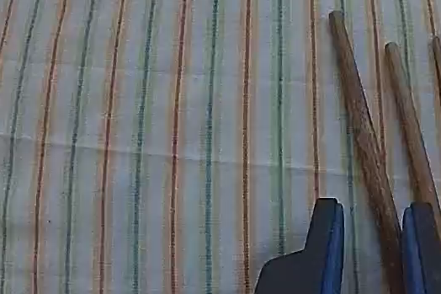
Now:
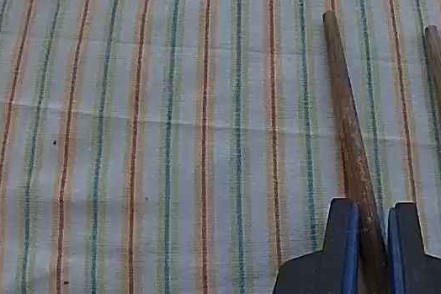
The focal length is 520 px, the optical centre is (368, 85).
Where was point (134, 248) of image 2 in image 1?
[39, 269]
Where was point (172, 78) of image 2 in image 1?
[80, 100]
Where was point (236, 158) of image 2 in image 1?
[136, 184]
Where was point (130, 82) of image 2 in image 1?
[41, 103]
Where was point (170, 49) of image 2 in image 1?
[80, 69]
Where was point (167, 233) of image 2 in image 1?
[68, 257]
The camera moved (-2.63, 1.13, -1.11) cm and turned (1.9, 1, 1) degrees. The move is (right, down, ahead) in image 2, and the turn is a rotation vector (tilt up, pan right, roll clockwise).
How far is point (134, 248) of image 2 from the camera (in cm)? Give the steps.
Match in image 1: (39, 269)
Lens distortion: too large to triangulate
Estimated depth ≈ 11.2 cm
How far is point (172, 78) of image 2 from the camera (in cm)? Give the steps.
Match in image 1: (80, 100)
Lens distortion: too large to triangulate
Estimated depth ≈ 13.3 cm
